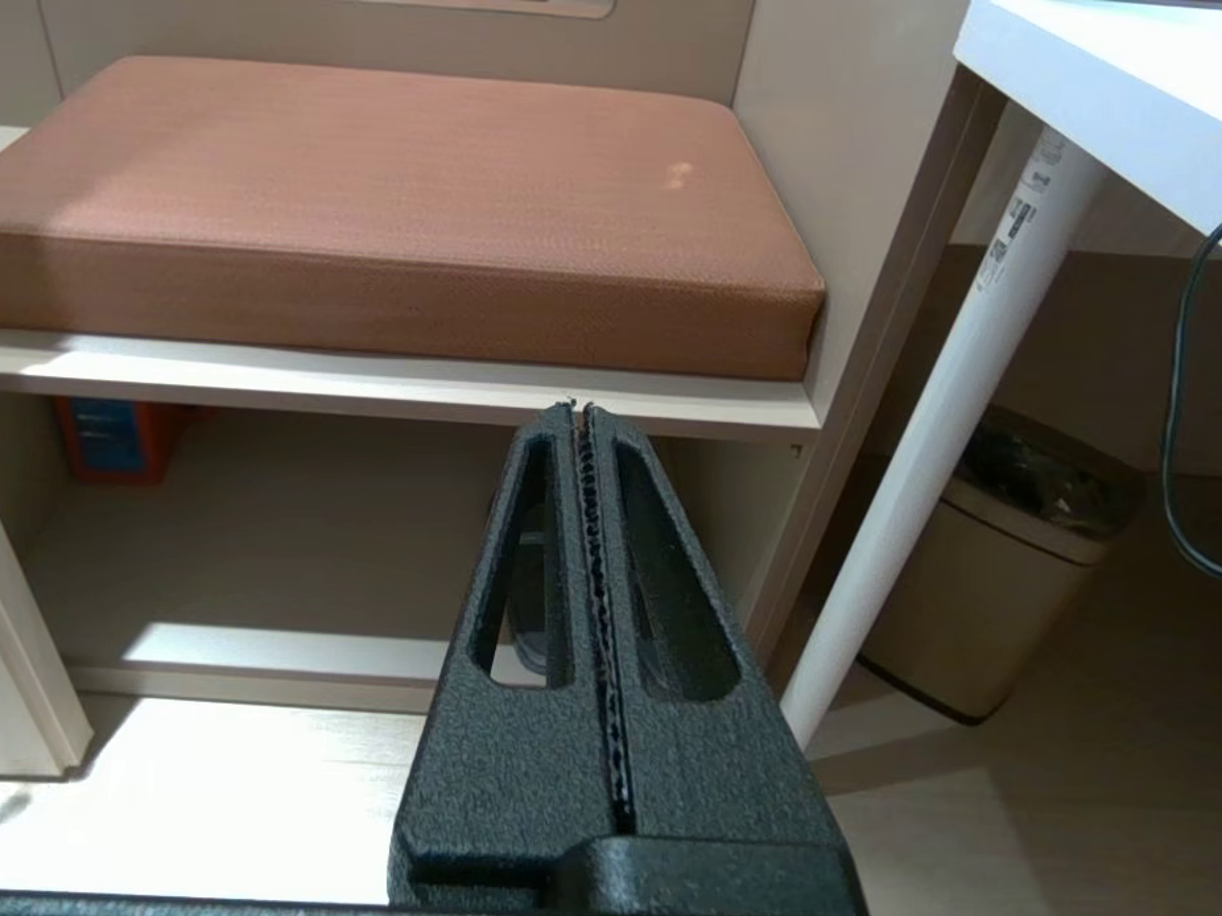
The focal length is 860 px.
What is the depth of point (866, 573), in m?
0.639
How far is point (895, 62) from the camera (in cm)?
54.9
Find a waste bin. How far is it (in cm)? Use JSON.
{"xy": [1039, 506], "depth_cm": 78.4}
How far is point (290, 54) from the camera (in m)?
0.940
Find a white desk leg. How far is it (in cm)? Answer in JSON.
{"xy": [1062, 173], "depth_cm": 43.9}
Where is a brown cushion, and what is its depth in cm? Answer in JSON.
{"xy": [235, 202], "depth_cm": 66.4}
